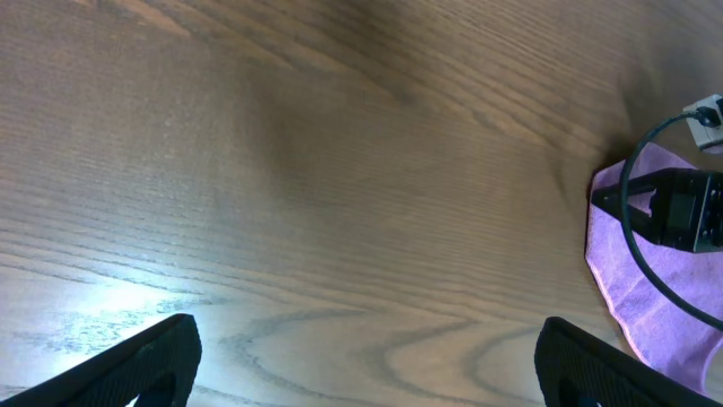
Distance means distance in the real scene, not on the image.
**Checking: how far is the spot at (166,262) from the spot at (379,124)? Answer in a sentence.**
I get 7.5 inches.

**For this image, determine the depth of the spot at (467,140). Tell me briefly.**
13.2 inches or so.

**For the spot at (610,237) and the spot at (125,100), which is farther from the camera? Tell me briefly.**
Probably the spot at (610,237).

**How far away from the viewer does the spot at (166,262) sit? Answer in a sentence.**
That's 10.0 inches.

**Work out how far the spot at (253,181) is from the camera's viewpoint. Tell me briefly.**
Roughly 10.8 inches from the viewpoint.

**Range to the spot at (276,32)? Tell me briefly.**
Roughly 10.9 inches from the viewpoint.

